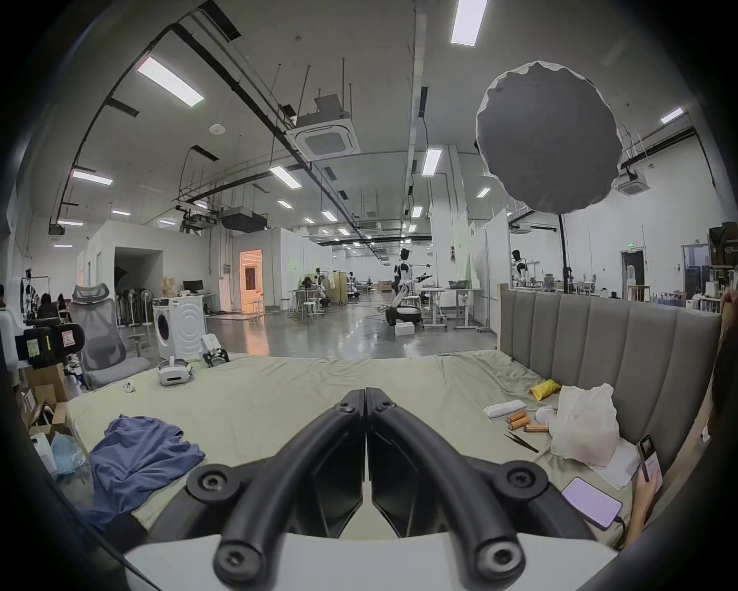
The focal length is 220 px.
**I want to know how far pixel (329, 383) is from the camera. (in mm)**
881 mm.

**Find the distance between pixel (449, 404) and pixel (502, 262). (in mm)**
2617 mm.

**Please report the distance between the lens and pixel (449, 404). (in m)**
0.661 m.

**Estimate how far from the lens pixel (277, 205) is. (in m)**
7.395 m.

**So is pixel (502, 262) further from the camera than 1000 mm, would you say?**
Yes.

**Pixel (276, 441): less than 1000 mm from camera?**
Yes.

